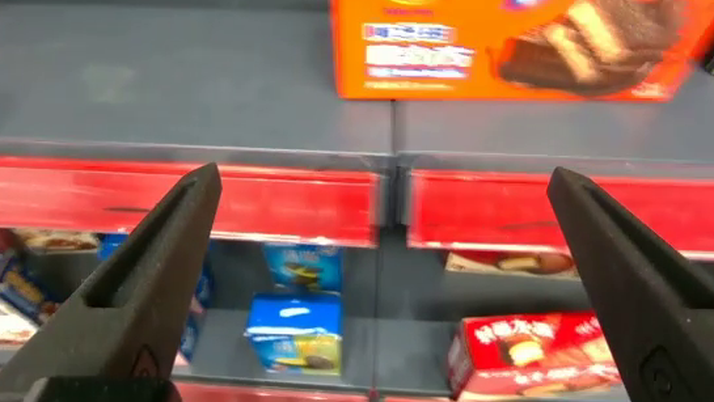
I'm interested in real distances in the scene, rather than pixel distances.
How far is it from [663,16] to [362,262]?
522mm

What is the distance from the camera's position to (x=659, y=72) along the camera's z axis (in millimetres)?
223

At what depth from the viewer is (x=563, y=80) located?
9.03 inches

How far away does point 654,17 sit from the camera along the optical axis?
20.0 centimetres

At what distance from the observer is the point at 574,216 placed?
0.361 feet

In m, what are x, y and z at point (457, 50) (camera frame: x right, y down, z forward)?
(0.052, -0.077, 0.218)

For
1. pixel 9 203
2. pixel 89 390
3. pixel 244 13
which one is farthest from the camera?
pixel 244 13

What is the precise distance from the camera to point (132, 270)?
85mm

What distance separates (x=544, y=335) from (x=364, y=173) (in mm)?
368

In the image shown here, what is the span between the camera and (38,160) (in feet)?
0.723

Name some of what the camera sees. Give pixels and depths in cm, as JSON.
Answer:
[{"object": "orange carton", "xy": [510, 22], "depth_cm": 20.5}]

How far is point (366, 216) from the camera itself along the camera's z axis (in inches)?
8.83

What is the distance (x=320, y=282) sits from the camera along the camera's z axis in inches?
23.79

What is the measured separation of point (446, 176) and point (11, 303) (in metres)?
0.541

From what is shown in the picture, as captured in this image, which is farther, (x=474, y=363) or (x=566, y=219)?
(x=474, y=363)

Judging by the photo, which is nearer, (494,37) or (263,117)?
(494,37)

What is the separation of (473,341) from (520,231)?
29.4 cm

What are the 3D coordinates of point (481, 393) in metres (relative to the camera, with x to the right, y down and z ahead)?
(0.148, 0.228, 0.512)
